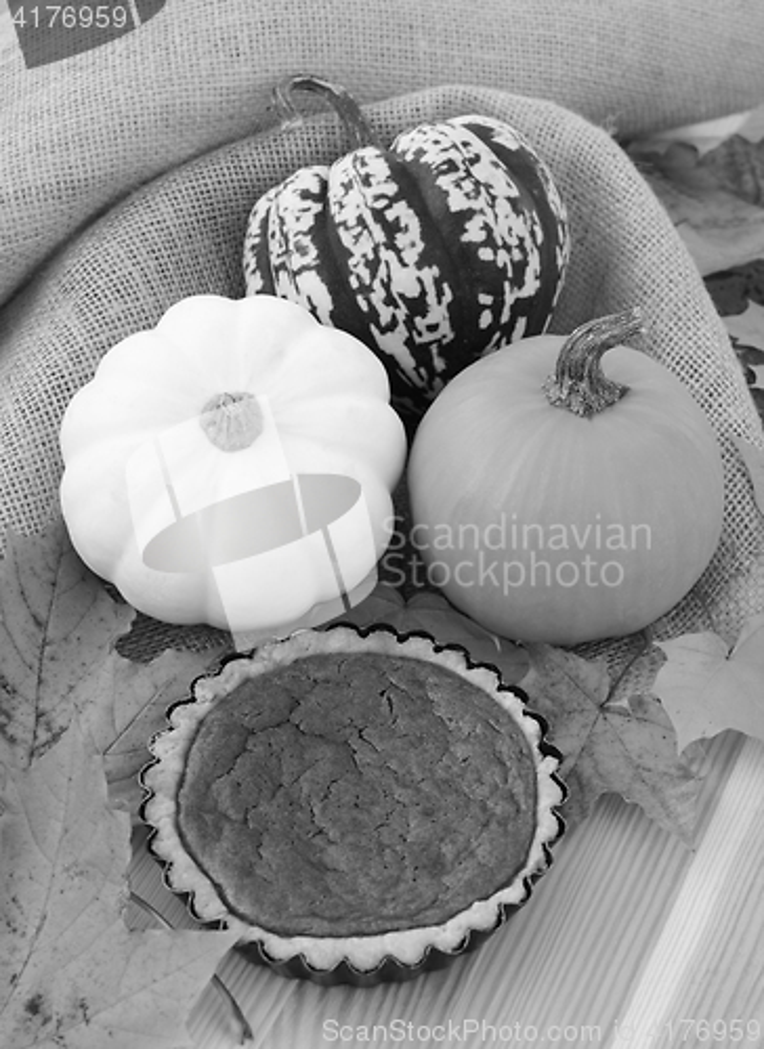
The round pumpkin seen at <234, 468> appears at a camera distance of 55 cm.
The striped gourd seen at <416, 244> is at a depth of 59 cm.
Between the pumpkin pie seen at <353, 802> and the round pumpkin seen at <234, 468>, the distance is 11 cm.
